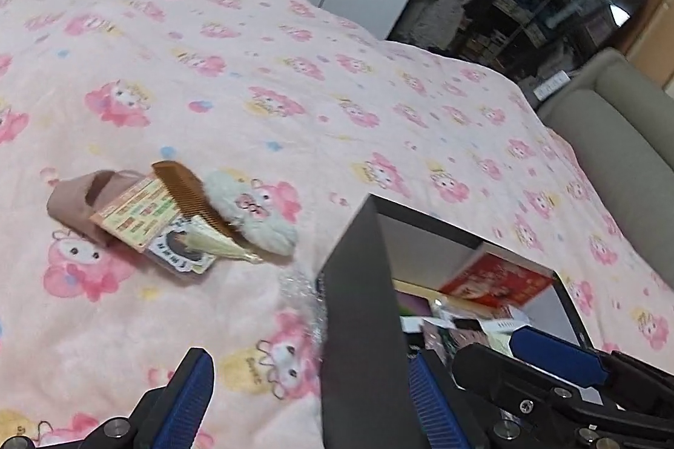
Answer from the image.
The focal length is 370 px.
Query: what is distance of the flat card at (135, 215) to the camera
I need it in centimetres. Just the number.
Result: 29.6
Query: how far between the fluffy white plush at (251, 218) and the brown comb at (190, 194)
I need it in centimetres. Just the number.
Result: 7.5
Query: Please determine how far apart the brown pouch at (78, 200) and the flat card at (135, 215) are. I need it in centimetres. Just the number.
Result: 5.4
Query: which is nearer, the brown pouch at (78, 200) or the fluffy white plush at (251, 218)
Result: brown pouch
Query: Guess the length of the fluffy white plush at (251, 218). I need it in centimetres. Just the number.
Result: 11.3
